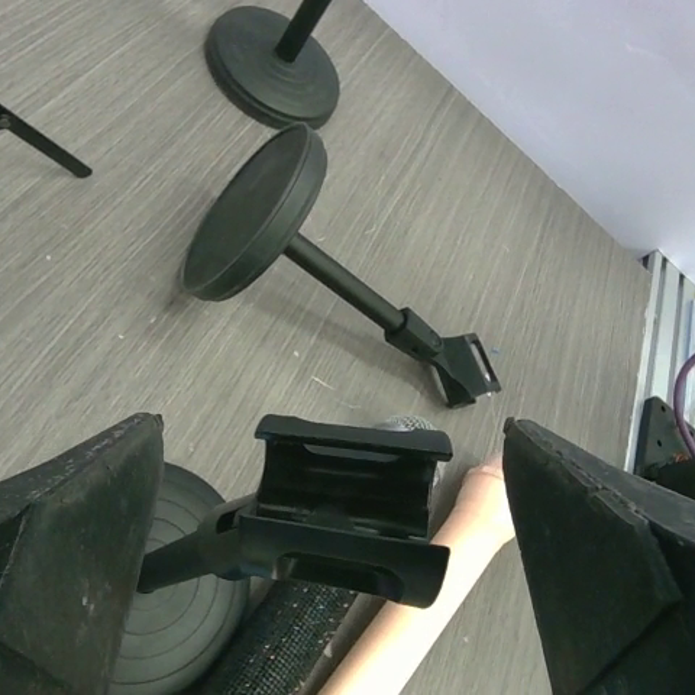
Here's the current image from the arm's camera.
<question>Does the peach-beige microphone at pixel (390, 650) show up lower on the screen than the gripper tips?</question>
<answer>yes</answer>
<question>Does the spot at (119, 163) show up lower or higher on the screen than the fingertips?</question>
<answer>higher</answer>
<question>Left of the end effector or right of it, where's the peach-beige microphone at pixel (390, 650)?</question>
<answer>right</answer>
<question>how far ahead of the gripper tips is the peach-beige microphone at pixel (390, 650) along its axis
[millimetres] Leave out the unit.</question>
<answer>6</answer>
